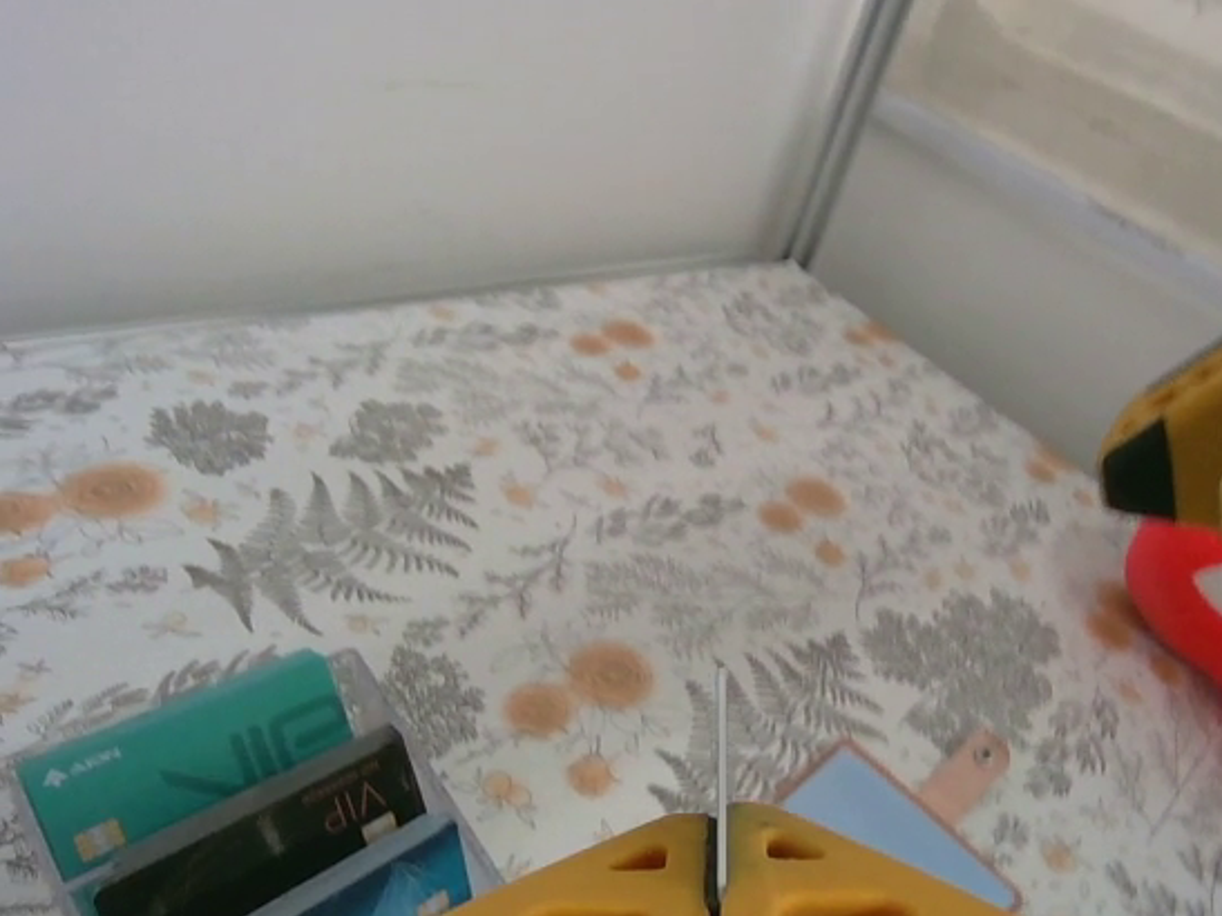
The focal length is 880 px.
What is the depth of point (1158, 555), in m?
0.53
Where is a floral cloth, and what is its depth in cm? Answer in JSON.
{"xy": [552, 499], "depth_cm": 49.9}
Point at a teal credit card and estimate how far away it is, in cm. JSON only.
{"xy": [130, 778], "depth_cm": 25.7}
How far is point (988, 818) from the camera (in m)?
0.42
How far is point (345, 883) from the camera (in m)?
0.26
